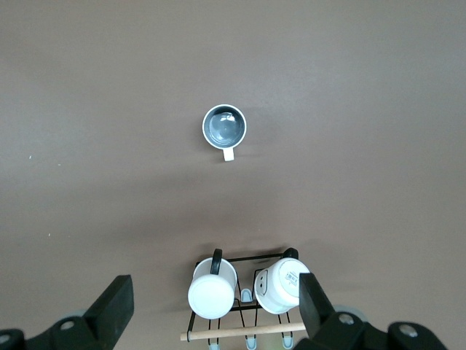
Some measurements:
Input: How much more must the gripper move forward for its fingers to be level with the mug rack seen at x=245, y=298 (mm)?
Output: 335
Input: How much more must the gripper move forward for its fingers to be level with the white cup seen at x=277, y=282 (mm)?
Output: 326
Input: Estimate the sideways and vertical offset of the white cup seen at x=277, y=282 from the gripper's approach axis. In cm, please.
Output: right: 9.2 / down: 17.1
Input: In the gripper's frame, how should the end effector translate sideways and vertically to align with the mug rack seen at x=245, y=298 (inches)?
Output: right: 1.3 / down: 8.1
